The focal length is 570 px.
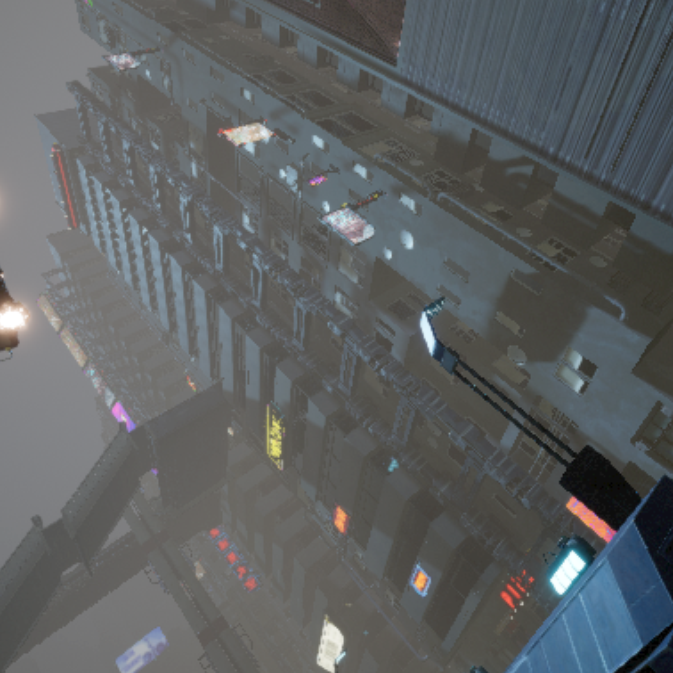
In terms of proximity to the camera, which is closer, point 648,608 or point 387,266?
point 648,608

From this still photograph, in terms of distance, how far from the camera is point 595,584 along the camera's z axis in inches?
284

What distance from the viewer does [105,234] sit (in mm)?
48747

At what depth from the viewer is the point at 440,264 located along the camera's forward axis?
23609mm

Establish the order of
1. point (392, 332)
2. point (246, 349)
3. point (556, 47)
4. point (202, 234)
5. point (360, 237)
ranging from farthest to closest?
point (202, 234), point (246, 349), point (392, 332), point (360, 237), point (556, 47)

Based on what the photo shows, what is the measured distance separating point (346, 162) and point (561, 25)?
511 inches

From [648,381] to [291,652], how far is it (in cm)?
7747

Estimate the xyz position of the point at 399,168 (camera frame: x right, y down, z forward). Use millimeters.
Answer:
(2665, -7147, 22973)

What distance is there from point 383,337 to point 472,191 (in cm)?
967

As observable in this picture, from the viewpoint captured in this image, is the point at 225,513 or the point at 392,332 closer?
the point at 392,332

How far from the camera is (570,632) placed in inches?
310

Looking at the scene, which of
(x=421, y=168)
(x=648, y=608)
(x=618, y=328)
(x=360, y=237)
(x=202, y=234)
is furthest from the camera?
(x=202, y=234)

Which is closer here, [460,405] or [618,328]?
[618,328]

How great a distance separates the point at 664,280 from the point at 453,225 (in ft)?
25.9

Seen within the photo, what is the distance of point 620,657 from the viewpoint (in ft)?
22.2

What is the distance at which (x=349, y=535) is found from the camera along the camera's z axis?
120ft

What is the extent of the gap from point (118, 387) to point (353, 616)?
121ft

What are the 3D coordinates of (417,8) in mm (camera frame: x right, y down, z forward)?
(2575, -10566, 16714)

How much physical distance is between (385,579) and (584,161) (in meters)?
31.1

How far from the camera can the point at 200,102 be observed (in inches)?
1263

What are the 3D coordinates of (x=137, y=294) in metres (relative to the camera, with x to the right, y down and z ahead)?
(-18.14, -4.34, 54.47)

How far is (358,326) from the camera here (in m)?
30.7

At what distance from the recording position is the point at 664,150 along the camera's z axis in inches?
518
